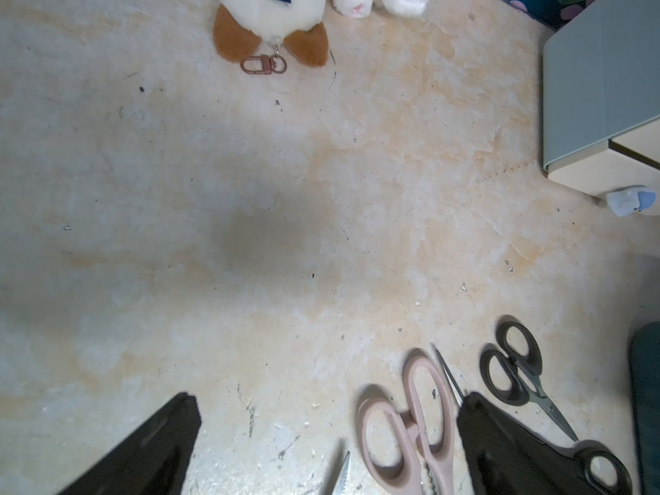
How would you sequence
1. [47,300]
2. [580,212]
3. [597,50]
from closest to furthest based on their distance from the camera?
[47,300], [597,50], [580,212]

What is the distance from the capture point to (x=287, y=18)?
0.595 ft

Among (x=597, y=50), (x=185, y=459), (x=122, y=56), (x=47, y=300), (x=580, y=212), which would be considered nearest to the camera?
(x=185, y=459)

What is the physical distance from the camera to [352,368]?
0.19m

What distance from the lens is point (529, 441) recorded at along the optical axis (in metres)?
0.07

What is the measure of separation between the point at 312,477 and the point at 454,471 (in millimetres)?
107

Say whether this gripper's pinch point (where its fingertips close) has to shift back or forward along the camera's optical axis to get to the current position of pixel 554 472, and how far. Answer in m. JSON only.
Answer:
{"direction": "back", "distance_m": 0.035}

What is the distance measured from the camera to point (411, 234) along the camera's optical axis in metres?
0.21

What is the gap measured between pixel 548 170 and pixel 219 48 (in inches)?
11.78

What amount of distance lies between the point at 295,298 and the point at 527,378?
20.6 cm

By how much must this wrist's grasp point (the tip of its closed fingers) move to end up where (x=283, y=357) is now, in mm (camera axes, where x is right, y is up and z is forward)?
(-32, -14, 79)

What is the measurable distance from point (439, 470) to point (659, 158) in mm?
287

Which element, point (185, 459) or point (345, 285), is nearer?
point (185, 459)

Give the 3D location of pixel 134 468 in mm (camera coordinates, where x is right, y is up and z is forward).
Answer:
(-47, -50, 68)

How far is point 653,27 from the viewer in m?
0.19

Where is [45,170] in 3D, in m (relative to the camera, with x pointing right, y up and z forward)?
(-0.154, 0.039, 0.154)

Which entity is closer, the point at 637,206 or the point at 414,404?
the point at 414,404

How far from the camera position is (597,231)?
0.28 m

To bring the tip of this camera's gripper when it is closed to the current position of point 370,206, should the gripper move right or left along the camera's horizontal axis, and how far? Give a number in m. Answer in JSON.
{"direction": "right", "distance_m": 0.028}

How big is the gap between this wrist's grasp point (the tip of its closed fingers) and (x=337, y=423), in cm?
10.0

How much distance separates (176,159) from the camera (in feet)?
0.57

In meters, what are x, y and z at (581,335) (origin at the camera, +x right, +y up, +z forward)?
(0.236, -0.077, 0.251)

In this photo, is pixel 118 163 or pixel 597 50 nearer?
pixel 118 163

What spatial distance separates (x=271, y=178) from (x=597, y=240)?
1.074 ft

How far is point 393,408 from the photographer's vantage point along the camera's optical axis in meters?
0.18

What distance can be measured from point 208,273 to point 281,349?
62mm

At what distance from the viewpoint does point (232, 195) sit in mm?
179
